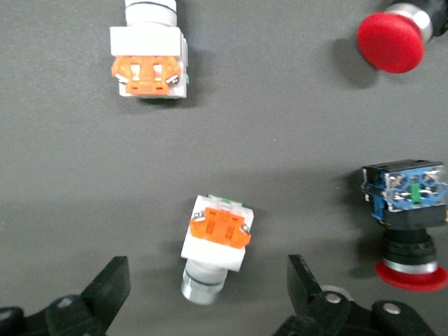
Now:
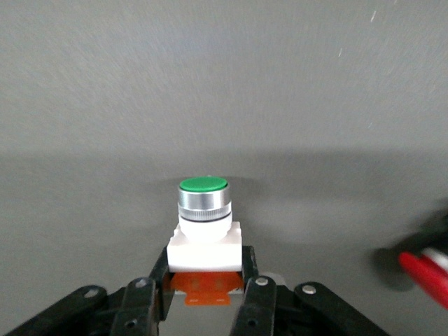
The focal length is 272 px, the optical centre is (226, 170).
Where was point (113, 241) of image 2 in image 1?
[57, 62]
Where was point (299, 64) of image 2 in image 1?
out of view
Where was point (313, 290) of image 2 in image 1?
on the gripper
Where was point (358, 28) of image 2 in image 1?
out of view
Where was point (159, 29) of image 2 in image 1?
out of view
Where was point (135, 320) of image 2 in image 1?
on the gripper
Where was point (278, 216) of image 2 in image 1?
[229, 11]
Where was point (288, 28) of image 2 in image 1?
out of view
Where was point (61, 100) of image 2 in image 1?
out of view
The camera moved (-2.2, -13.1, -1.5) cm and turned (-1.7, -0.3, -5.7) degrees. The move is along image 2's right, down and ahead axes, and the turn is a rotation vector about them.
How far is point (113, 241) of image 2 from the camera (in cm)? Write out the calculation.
Match in image 1: (57, 62)
Lens distortion: small
Corrected for the turn = (57, 62) rotated by (1.7, 0.3, 5.7) degrees = (69, 36)
Shift in y = 36 - 241 = -205 px
Pixels from centre = 36 - 170 = -134 px
Depth = (focal length · move down - pixels from centre · move ahead) / shift = (272 · (-13.1) - (-134) · (-1.5)) / (-205) = (-3563.2 - 201) / (-205) = -3764.2 / (-205) = 18.4 cm
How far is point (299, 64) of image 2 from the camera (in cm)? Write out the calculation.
Match in image 1: out of view, so can't triangulate
Depth by eye ≈ 15.6 cm
